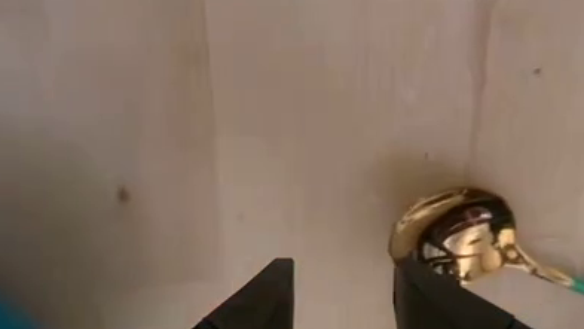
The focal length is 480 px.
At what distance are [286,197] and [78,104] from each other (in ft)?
0.242

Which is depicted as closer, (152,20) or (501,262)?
(152,20)

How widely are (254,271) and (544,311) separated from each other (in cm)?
13.1

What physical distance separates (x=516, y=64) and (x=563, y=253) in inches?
3.40

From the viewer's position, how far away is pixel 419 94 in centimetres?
16.7

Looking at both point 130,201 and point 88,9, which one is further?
point 130,201

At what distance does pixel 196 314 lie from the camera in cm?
18.3

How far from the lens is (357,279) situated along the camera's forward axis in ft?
0.616

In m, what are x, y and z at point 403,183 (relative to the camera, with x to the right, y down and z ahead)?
(0.041, 0.007, 0.177)

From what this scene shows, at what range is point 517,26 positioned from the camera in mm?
164

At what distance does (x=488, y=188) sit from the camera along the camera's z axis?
183mm

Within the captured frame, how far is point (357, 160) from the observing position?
0.564ft

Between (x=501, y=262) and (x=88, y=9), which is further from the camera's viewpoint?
(x=501, y=262)

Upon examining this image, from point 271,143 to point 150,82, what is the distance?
43mm

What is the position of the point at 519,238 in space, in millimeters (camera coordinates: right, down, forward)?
(93, 30, 192)

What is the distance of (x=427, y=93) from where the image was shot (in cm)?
16.7

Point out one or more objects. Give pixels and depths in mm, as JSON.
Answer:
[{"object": "spoon", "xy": [482, 244], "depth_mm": 170}]

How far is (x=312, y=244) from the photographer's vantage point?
0.180 m
